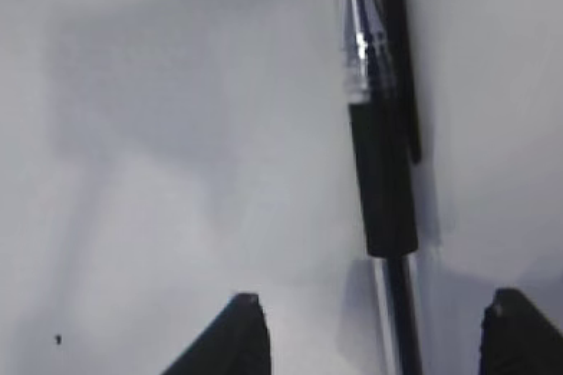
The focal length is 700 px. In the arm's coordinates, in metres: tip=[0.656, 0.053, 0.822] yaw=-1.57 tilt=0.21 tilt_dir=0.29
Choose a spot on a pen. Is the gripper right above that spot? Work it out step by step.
Pen: pixel (384, 170)
Where the gripper would land: (376, 270)
Error right in the image ≈ 0.001 m
Error up in the image ≈ 0.021 m
Image right, in the arm's axes = (cos(yaw), sin(yaw)) = (cos(-1.57), sin(-1.57)) = (0.001, -1.000)
Image up, in the arm's axes = (-sin(yaw), cos(yaw)) = (1.000, 0.001)
Move = error right · image right + error up · image up = 0.001 · (0.001, -1.000) + 0.021 · (1.000, 0.001) = (0.021, -0.001) m
Target = tip + move = (0.656, 0.053) + (0.021, -0.001) = (0.677, 0.052) m
Distance to move = √(0.021² + (-0.001)²) = 0.021 m
Lined up (within 0.02 m)? 0.021 ≥ 0.02, so no
